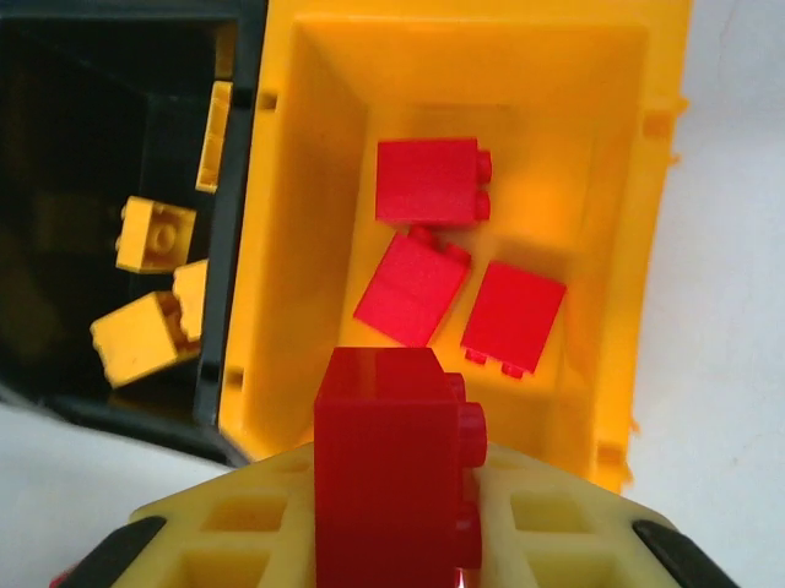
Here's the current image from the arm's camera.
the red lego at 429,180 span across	45 mm
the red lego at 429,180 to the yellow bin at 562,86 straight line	57 mm
